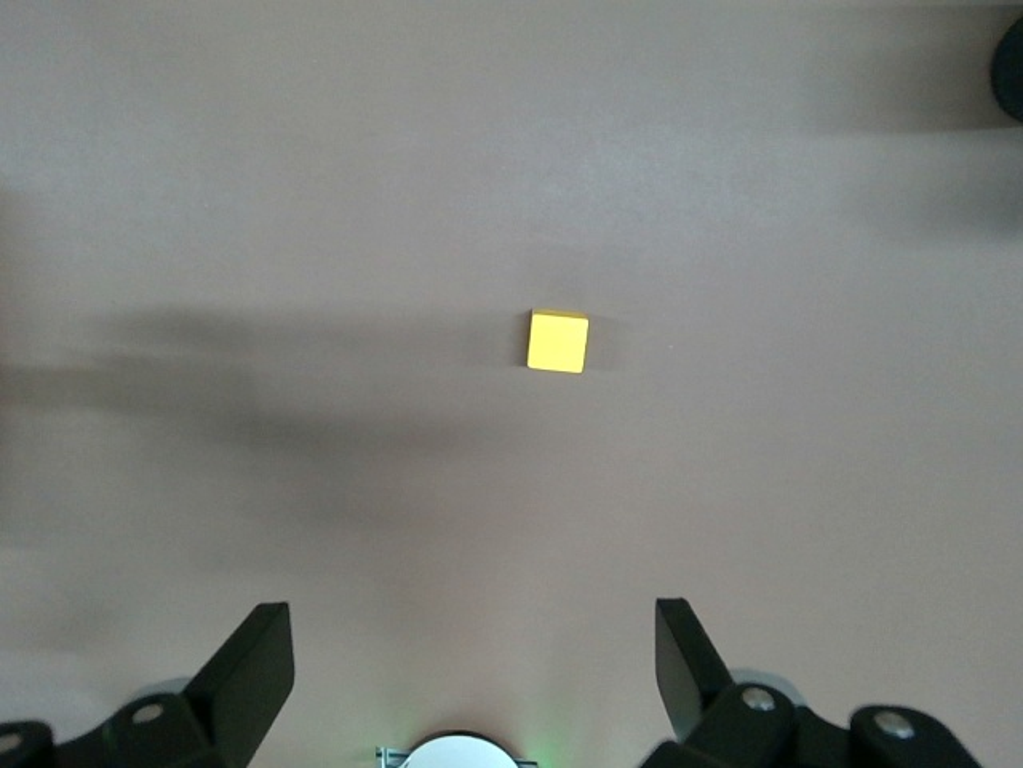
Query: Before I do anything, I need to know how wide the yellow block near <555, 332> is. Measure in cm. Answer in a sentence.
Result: To grasp the yellow block near <555, 332>, the gripper must open about 4.9 cm.
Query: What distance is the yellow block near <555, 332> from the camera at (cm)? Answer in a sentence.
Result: Measured from the camera, the yellow block near <555, 332> is 54.6 cm away.
